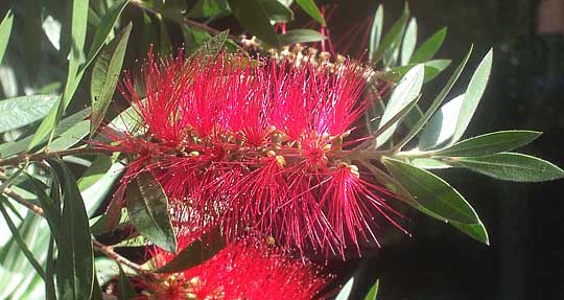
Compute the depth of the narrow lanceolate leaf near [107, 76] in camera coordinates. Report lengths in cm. 42.4 centimetres, roughly.
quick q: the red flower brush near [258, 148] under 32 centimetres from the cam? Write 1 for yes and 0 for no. 0
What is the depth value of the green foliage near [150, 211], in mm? I'd say 419 millimetres.
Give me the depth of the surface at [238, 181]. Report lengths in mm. It's 429 millimetres away.
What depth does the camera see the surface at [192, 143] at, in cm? 43.2 centimetres from the camera.
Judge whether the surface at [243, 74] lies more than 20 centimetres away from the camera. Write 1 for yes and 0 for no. 1
